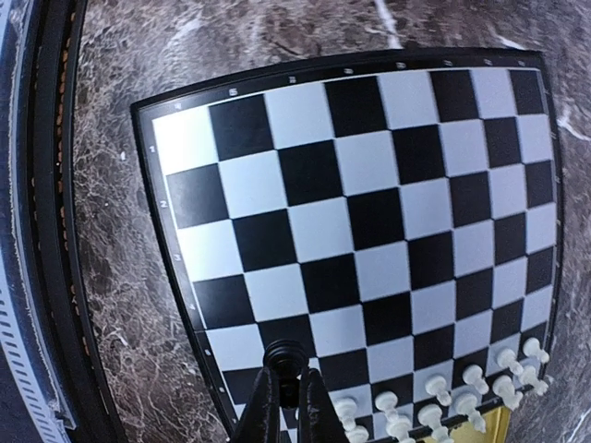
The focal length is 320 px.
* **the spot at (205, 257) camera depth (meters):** 0.174
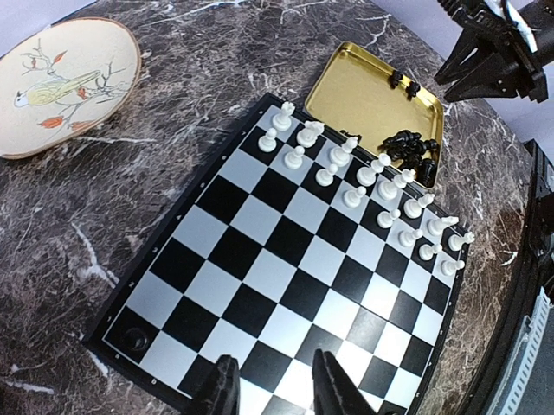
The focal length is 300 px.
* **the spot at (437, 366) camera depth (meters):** 0.242
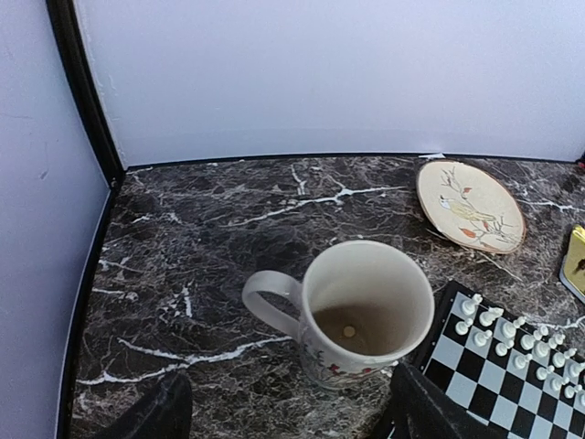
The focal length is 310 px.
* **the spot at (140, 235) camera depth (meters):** 0.401
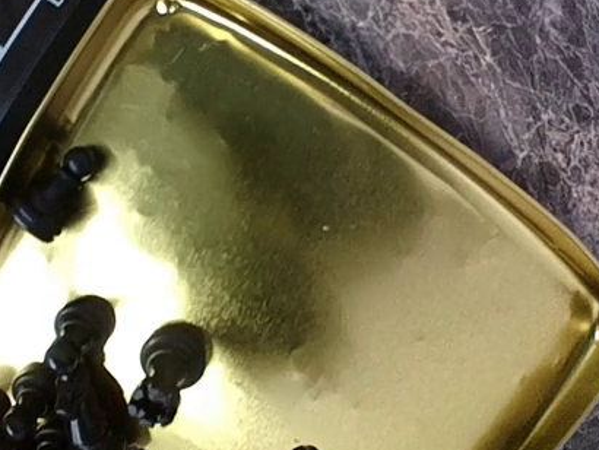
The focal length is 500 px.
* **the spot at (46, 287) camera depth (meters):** 0.119
